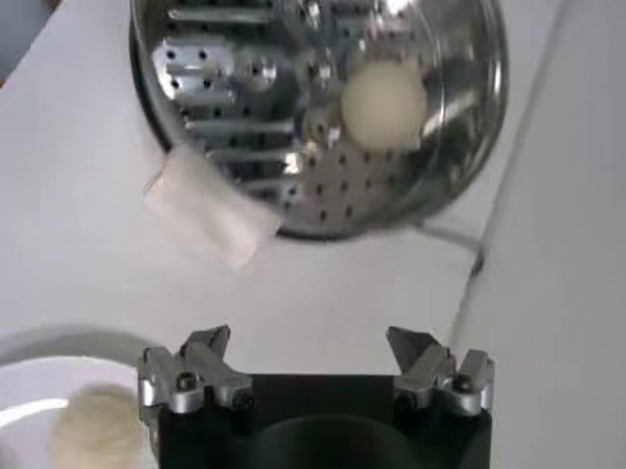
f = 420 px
Q1. Say whether the spot at 259,412 sits closer to the lens than the baozi @ 384,103 does. Return a boolean. Not visible? Then just say n/a.
A1. true

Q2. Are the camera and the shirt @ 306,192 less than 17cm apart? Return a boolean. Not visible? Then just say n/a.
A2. n/a

